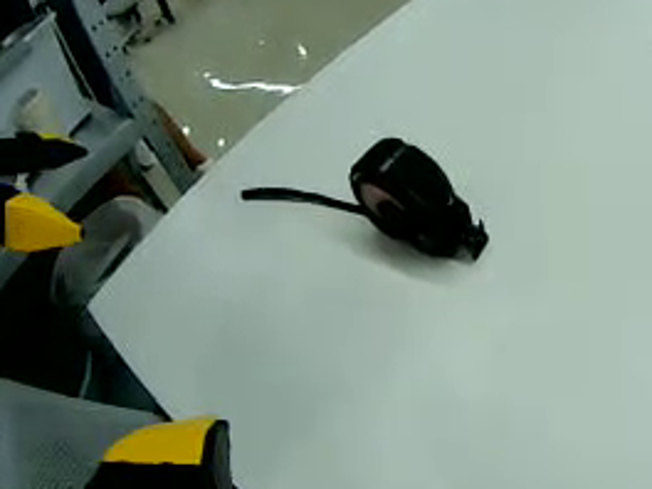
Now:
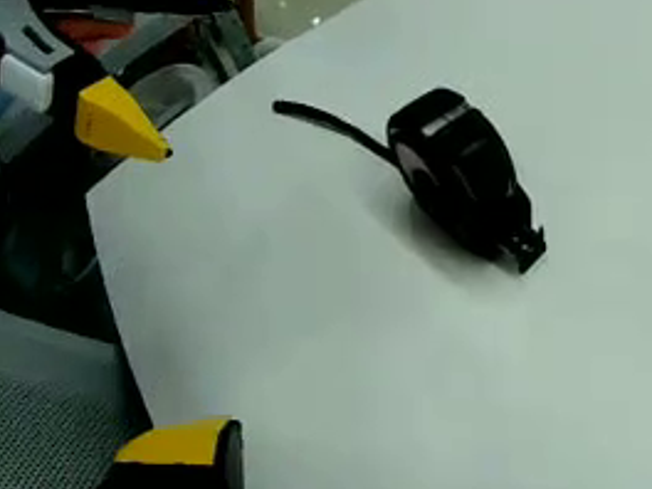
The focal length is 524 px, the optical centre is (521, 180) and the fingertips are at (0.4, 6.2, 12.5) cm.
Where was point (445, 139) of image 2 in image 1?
[397, 171]
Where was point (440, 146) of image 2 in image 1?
[395, 177]
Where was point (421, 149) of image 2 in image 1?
[381, 183]
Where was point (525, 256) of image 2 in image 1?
[474, 246]
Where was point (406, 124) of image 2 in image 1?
[366, 168]
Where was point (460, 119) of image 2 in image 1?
[404, 155]
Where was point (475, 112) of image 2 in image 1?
[413, 148]
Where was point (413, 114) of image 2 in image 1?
[369, 160]
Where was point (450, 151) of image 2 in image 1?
[403, 179]
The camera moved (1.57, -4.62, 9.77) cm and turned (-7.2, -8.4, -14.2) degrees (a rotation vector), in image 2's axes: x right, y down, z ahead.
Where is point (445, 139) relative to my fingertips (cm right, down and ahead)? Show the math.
Same point in image 1: (397, 171)
Lens distortion: small
Without the rotation = (397, 171) rotated by (7.2, 8.4, 14.2) degrees = (488, 86)
Disparity in y = 86 - 139 = -53 px
Pixels from centre = 86 - 180 = -94 px
Depth = (focal length · move down - pixels from centre · move ahead) / disparity = (524 · (-4.62) - (-94) · 9.77) / (-53) = (-2420.88 - (-918.38)) / (-53) = -1502.5 / (-53) = 28.3 cm
Right of the camera = (x - centre x) · depth / focal length = (445 - 521) · 28.3 / 524 = -4.1 cm
Down from the camera = (y - centre y) · depth / focal length = (139 - 180) · 28.3 / 524 = -2.2 cm
Offset = (right, down, depth) - fingertips = (-4.1, -2.2, 28.3) - (0.4, 6.2, 12.5) = (-4.5, -8.4, 15.8) cm
Is that point where the fingertips would close? no
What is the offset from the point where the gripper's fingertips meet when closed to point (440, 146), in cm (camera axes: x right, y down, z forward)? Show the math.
Same point in image 1: (395, 177)
Lens distortion: small
Without the rotation = (395, 177) rotated by (7.2, 8.4, 14.2) degrees = (485, 91)
Disparity in y = 91 - 146 = -55 px
Pixels from centre = 91 - 180 = -89 px
Depth = (focal length · move down - pixels from centre · move ahead) / disparity = (524 · (-4.62) - (-89) · 9.77) / (-55) = (-2420.88 - (-869.53)) / (-55) = -1551.35 / (-55) = 28.2 cm
Right of the camera = (x - centre x) · depth / focal length = (440 - 521) · 28.2 / 524 = -4.4 cm
Down from the camera = (y - centre y) · depth / focal length = (146 - 180) · 28.2 / 524 = -1.8 cm
Offset = (right, down, depth) - fingertips = (-4.4, -1.8, 28.2) - (0.4, 6.2, 12.5) = (-4.8, -8.0, 15.7) cm
Is that point where the fingertips would close? no
